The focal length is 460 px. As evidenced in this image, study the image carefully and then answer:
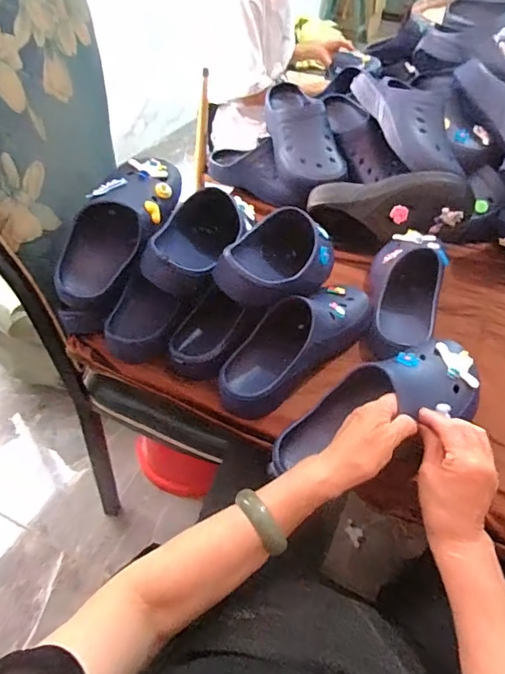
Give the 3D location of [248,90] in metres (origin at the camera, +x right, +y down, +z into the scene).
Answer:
(-0.011, -0.685, 1.289)

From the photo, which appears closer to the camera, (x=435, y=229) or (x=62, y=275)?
(x=62, y=275)

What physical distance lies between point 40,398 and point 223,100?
0.997 m

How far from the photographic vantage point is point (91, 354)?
0.655 metres

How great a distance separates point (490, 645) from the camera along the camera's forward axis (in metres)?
0.371

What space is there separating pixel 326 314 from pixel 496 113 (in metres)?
0.583

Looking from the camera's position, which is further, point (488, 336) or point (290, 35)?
point (290, 35)

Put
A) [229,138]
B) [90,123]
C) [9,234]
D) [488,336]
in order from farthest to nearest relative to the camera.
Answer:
[229,138], [90,123], [488,336], [9,234]

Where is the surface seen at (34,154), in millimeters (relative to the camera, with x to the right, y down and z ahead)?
(-291, -244, 621)

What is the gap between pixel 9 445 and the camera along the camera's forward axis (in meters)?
2.457

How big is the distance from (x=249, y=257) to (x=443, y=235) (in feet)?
1.359

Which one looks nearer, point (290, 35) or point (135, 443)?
point (135, 443)

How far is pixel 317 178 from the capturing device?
2.837 feet

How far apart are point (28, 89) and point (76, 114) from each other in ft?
0.370

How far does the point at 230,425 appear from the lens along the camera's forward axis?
0.603 metres

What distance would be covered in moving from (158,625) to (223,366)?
0.951ft

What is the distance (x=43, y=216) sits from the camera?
0.638m

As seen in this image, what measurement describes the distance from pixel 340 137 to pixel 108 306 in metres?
0.557

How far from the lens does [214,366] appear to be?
0.600m

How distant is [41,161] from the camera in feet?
2.083

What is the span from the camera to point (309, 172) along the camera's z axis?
86.2 cm

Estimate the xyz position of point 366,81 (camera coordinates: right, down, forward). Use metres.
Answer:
(0.218, -0.489, 0.888)

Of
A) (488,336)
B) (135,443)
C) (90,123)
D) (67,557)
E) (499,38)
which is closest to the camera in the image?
(488,336)
